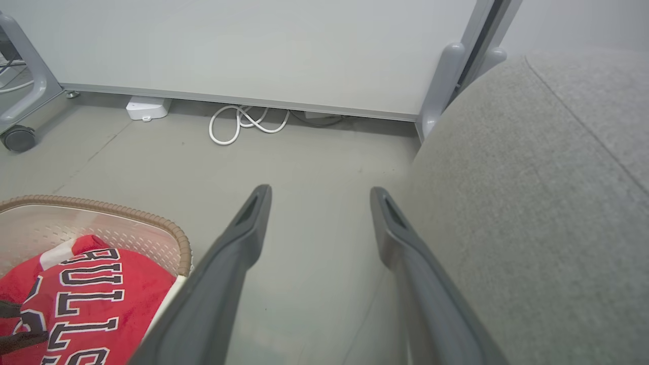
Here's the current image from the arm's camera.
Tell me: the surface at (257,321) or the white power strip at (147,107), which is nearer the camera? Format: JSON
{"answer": "surface at (257,321)"}
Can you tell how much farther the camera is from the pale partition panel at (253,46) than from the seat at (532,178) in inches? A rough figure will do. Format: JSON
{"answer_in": 14}
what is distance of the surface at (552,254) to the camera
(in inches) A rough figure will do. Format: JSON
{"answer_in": 4}
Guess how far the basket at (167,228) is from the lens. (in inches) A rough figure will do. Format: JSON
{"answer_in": 11}
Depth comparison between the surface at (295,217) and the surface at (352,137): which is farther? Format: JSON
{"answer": "surface at (352,137)"}
